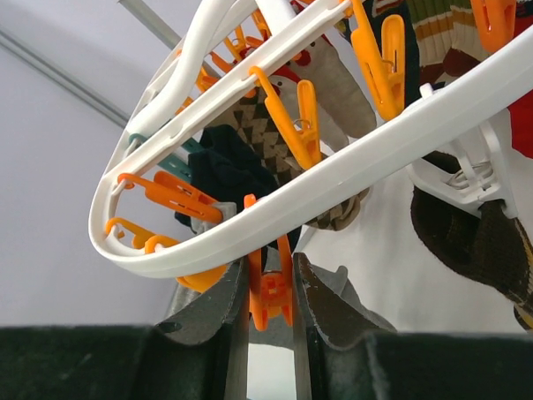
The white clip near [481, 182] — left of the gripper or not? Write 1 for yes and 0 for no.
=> 0
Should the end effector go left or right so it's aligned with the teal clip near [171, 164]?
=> Left.
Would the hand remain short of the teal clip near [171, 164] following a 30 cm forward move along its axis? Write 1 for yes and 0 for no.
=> 0
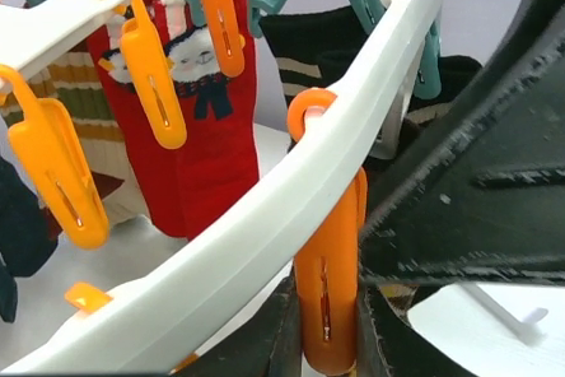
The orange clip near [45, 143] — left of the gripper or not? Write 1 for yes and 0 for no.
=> 1
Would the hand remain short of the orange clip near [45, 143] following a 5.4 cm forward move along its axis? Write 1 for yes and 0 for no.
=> 0
